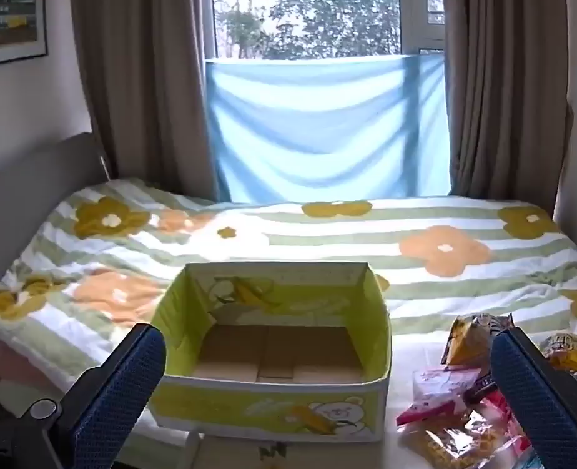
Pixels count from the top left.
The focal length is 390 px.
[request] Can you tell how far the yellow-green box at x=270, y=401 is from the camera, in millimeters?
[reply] Around 403mm
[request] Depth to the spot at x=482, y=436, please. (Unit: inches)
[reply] Around 15.3in
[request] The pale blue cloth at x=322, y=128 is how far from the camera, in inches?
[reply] Around 63.8in
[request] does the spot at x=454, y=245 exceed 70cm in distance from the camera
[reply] Yep
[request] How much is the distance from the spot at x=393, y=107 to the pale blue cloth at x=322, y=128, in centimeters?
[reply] Around 32.3cm
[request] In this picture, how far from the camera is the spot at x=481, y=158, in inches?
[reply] Around 57.8in
